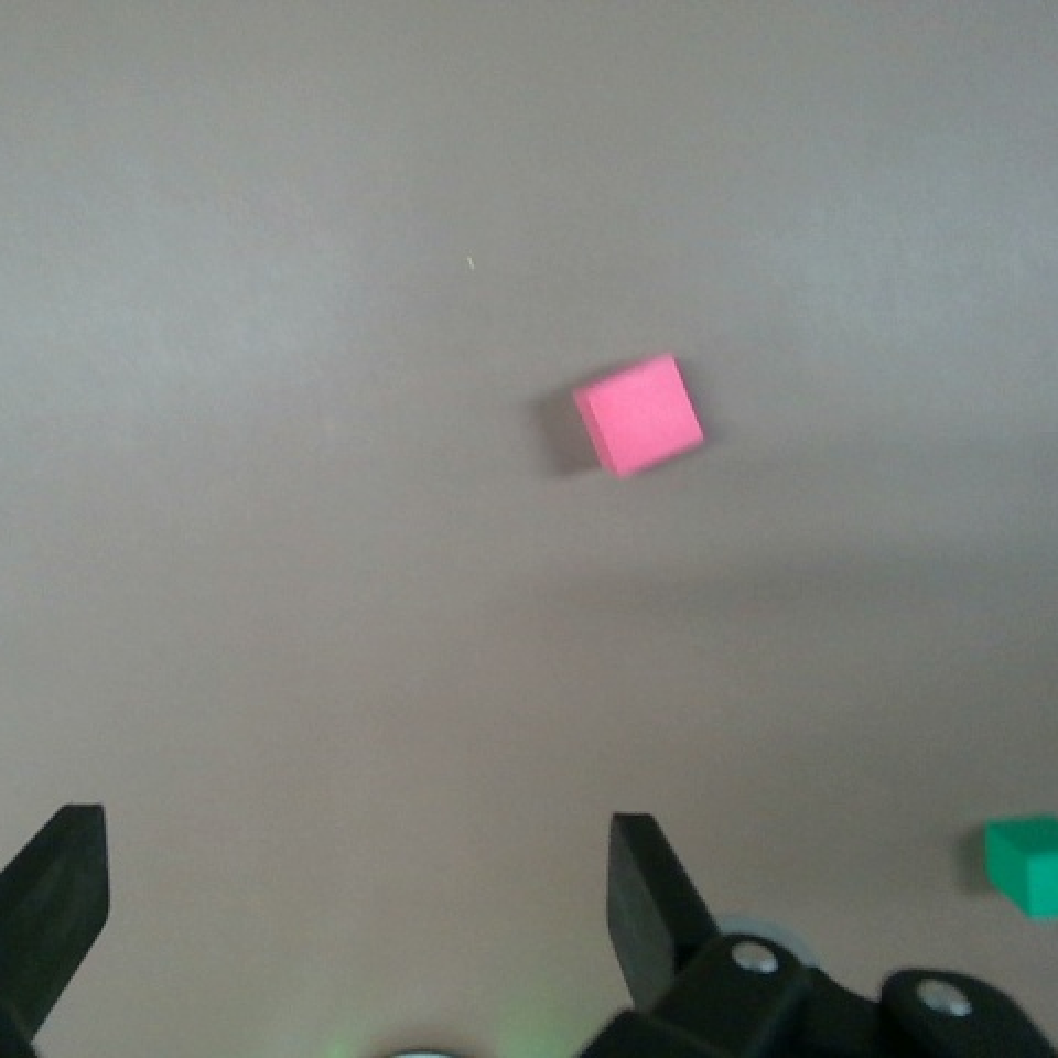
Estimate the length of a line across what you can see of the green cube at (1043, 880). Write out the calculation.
Real size ≈ 7.3 cm
Endpoints: (1043, 816), (1043, 918)
Size in pixels = 918 − 816 = 102 px
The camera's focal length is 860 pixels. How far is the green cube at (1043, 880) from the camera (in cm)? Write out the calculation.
Depth = focal length × real size ÷ size in pixels = 860 × 7.3 ÷ 102 = 61.5 cm
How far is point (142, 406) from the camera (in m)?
0.621
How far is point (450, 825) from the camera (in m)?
0.672
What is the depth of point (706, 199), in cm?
57.6
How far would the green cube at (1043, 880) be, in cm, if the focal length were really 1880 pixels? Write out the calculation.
Depth = focal length × real size ÷ size in pixels = 1880 × 7.3 ÷ 102 = 134.5 cm
